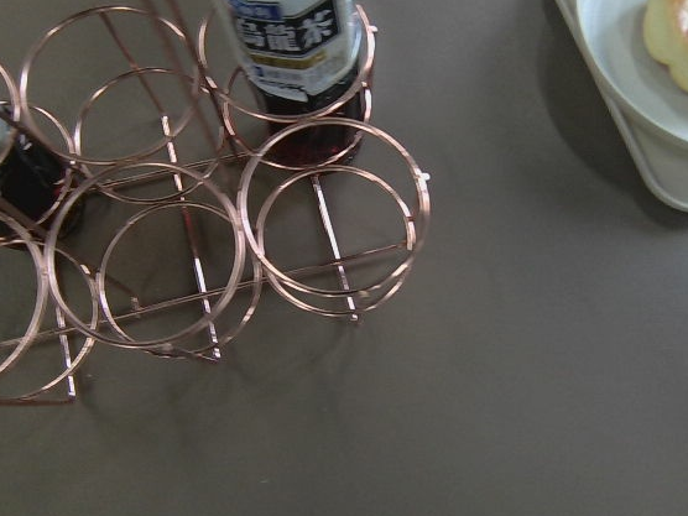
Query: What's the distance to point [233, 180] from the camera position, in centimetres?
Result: about 38.6 centimetres
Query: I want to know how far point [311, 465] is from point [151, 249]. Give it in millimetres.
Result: about 169 millimetres
